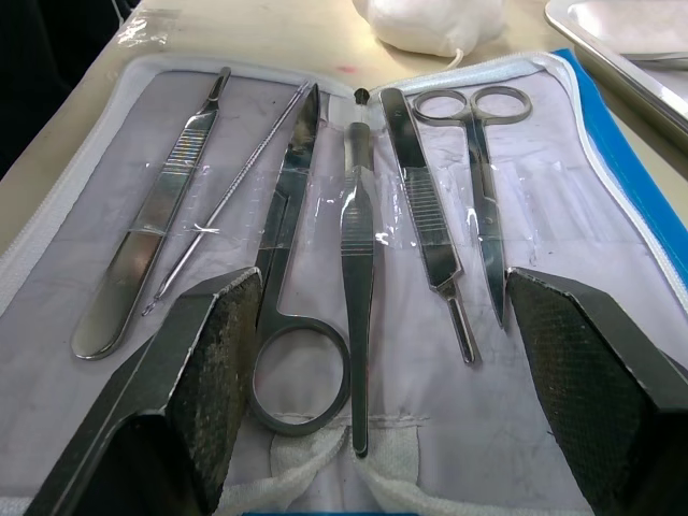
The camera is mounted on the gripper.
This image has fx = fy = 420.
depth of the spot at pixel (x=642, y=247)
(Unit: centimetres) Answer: Its depth is about 10.8 cm.
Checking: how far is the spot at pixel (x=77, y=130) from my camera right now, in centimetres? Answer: It's 14.2 cm away.
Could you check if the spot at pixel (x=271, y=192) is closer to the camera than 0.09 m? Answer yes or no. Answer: no
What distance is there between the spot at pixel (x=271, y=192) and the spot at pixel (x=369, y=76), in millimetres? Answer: About 85 mm apart.
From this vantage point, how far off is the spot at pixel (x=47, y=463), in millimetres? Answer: Roughly 73 mm.
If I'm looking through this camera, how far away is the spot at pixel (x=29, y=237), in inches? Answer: Roughly 4.2 in.
